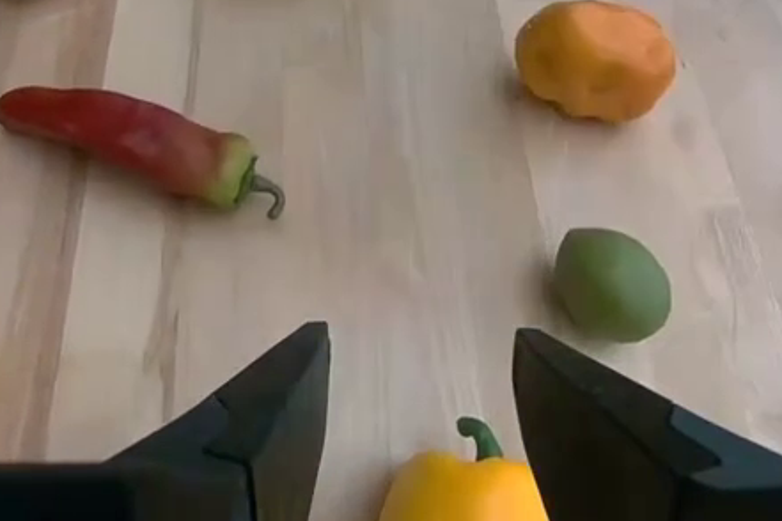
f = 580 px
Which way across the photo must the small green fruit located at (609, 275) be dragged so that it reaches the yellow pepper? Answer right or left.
left
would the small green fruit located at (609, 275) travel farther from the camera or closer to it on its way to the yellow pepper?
closer
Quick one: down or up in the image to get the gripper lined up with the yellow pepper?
down
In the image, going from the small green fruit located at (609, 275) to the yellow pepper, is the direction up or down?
down
